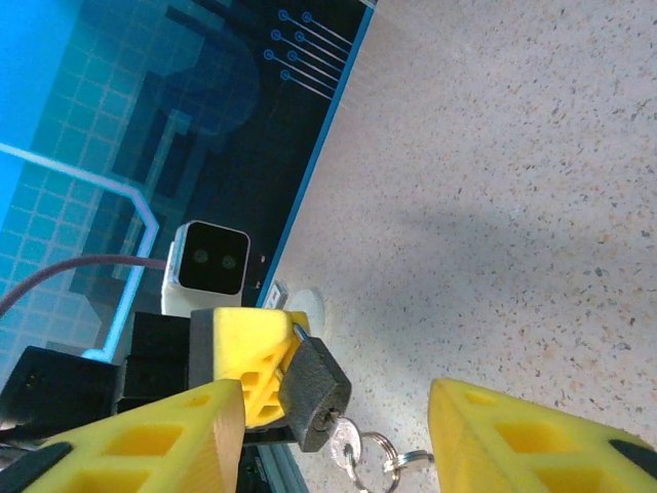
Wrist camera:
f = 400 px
Report the depth value at the surface at 438,460.
Options: 124 mm | 60 mm | 41 mm | 86 mm
Answer: 86 mm
Looking at this photo, what's the depth of the surface at 27,78?
Options: 580 mm | 1021 mm | 1796 mm
Answer: 580 mm
Quick sanity check: the surface at 258,467 more than 200 mm out from the camera?
Options: No | Yes
Answer: Yes
